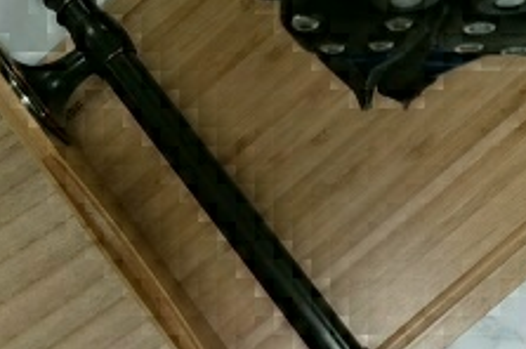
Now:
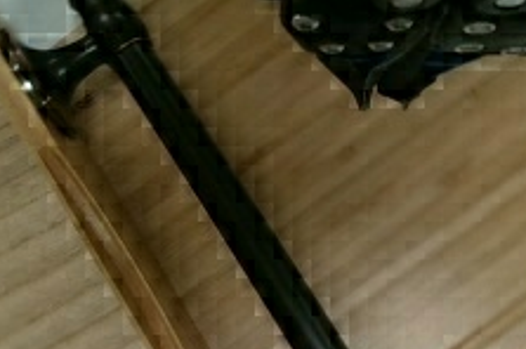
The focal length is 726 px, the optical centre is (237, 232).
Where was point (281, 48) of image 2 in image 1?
[255, 46]
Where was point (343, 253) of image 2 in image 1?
[325, 228]
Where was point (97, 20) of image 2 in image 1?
[85, 33]
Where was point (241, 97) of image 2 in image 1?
[220, 93]
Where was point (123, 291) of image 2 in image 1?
[132, 279]
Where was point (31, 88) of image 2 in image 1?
[30, 102]
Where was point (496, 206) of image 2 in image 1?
[460, 173]
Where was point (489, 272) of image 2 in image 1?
[458, 234]
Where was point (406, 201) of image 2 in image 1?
[379, 176]
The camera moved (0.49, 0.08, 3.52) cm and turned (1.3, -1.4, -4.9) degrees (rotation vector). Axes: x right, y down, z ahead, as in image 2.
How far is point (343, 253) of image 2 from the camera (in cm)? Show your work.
In image 1: (325, 228)
Lens distortion: small
Without the rotation = (325, 228) rotated by (-1.3, 1.4, 4.9) degrees = (342, 253)
Disparity in x = 342 - 343 = -1 px, too small to triangulate
Estimated depth: about 38.4 cm
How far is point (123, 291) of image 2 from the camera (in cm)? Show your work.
In image 1: (132, 279)
Lens distortion: small
Without the rotation = (132, 279) rotated by (-1.3, 1.4, 4.9) degrees = (146, 287)
Disparity in x = 146 - 123 = 23 px
Pixels from centre = 146 - 237 = -91 px
Depth = (focal length * move right - pixels from centre * move ahead) / disparity = (726 * 0.49 - (-91) * 3.52) / 23 = (355.74 - (-320.32)) / 23 = 676.06 / 23 = 29.4 cm
